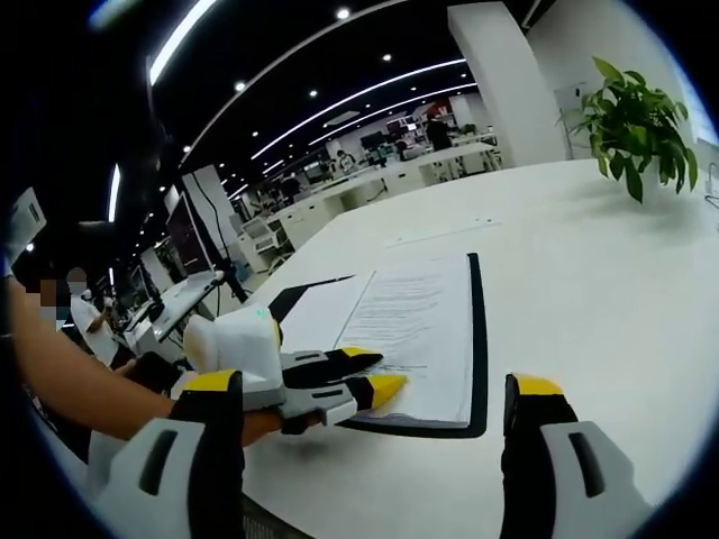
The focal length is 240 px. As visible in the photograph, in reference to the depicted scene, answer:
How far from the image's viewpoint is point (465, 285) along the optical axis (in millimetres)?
319

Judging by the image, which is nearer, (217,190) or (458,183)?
(458,183)

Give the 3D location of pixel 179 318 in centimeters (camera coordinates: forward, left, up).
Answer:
(43.9, 46.7, -10.6)

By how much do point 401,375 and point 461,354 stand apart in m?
0.066

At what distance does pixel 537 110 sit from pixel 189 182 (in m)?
5.725

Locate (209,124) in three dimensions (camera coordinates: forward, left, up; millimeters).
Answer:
(2428, 2418, 2295)

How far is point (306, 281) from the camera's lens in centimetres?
60.0

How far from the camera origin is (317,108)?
4.228m

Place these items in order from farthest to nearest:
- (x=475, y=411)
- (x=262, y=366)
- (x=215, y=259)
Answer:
(x=215, y=259)
(x=475, y=411)
(x=262, y=366)

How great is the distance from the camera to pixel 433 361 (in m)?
0.234

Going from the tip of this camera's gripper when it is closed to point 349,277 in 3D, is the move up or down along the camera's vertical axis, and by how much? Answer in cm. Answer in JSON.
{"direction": "up", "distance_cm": 5.6}

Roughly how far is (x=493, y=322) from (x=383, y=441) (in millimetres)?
183

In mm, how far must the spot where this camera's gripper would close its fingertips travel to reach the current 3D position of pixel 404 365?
130

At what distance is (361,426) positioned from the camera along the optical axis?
20.7cm

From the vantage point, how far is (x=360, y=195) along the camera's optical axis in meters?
3.524

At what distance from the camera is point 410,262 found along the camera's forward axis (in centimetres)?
47.2

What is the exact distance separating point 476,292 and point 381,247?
0.325 m

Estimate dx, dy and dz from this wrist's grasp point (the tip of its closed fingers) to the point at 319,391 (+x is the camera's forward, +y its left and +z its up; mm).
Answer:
(58, 46, -38)

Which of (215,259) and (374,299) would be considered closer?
(374,299)

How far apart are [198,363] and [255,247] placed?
355.7cm

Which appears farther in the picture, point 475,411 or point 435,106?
point 435,106

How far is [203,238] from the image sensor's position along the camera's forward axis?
51.2 centimetres

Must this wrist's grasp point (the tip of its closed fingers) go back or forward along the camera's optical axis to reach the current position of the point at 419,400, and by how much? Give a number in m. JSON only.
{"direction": "forward", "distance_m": 0.074}

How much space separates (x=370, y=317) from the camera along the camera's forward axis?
1.142 feet

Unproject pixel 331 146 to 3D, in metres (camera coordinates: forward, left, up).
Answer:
(5.497, 0.967, 3.366)

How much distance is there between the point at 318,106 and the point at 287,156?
1.722m

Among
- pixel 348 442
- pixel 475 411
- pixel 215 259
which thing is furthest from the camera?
pixel 215 259
